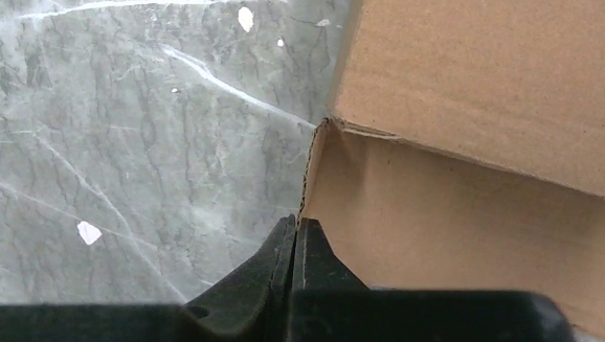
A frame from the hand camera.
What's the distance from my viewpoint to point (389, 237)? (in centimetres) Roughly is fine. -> 18
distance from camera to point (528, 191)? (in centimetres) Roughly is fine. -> 17
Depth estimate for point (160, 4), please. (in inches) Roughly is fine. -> 7
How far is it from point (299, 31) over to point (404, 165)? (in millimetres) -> 64
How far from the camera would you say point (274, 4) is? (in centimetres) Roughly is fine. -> 17
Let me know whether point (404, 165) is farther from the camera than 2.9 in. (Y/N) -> Y.
